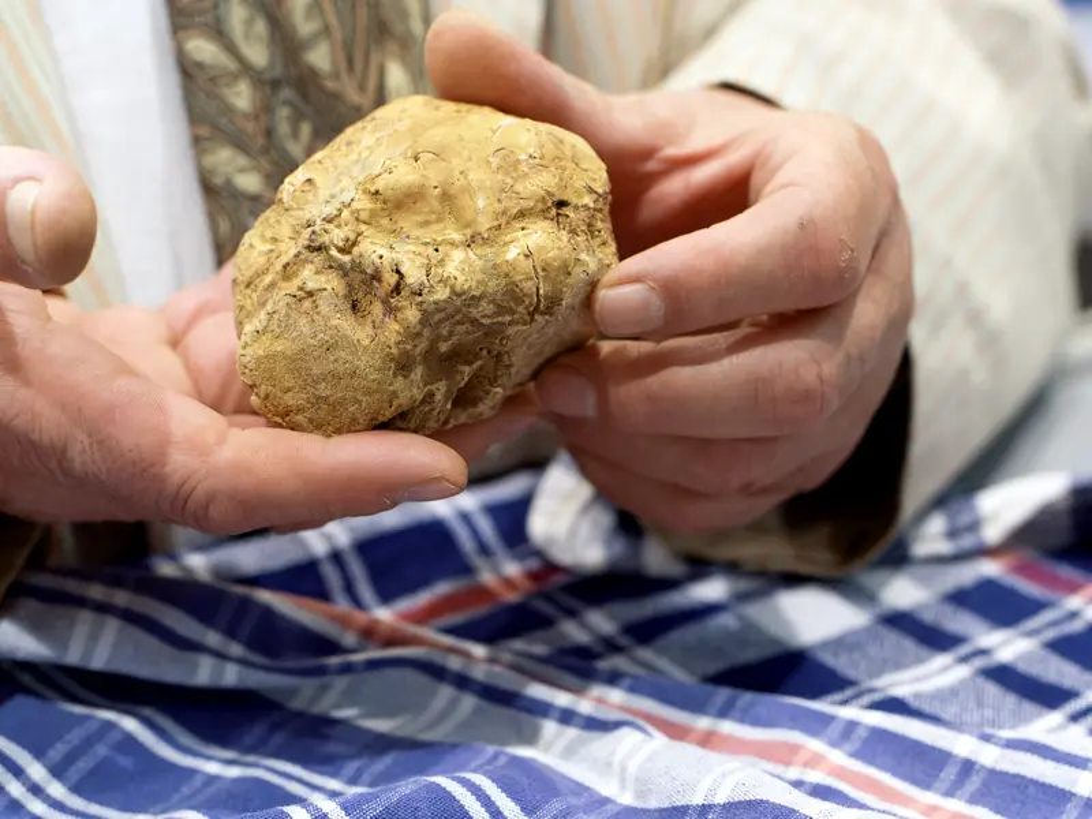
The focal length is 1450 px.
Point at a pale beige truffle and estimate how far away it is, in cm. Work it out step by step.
Location: (421, 269)
Edges: (243, 376), (601, 163)
Size in the image = sqrt((601 - 243)**2 + (376 - 163)**2) = 417 px
Physical size ~ 8.6 cm
Distance from the camera = focal length * physical size / size in the image = 1450 * 8.6 / 417 = 29.9 cm
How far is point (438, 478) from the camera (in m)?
0.294
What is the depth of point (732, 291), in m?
0.319
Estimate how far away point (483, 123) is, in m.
0.311
